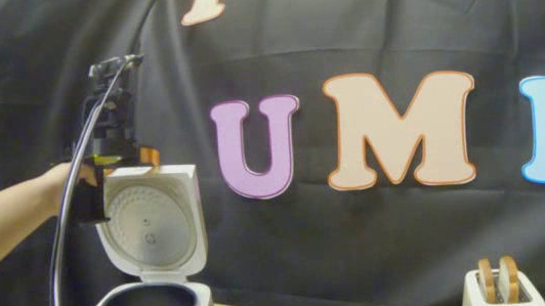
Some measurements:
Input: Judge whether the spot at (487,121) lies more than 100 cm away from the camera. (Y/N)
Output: N
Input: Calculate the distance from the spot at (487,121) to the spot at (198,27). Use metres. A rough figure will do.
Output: 0.92 m
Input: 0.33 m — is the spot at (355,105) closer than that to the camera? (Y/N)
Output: N
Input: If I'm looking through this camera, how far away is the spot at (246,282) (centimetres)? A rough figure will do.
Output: 90 cm
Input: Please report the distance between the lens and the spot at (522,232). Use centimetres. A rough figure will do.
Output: 56 cm
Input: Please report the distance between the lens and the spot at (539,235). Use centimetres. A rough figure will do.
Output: 53 cm
